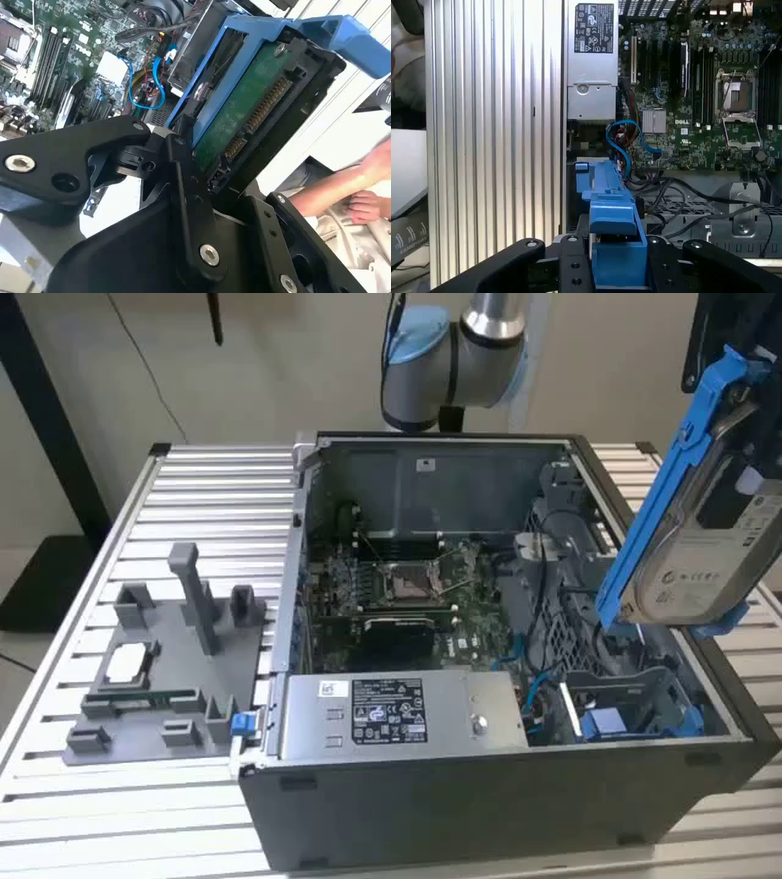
Query: Has the point at 655,191 got more than 700 mm of space between it and the camera? (yes/no)
Result: no
Query: What's the straight distance from the ribbed table at 494,121 over to the point at 566,283? No need to be exact.
Result: 447 mm
Query: I want to know how far the point at 708,200 is from the camera. No need to be exact.
Result: 466 mm
Query: How far into the scene is the ribbed table at 494,121, counting from the camera? No need to be exact.
Result: 479 mm
Query: Depth to the motherboard at 696,92, please. No need to be exact.
Result: 444 mm
Query: Say the depth of the point at 746,190. No need to be exact.
Result: 380 mm
Query: Out of the point at 591,9 and the point at 566,283, which is closer in?
Result: the point at 566,283
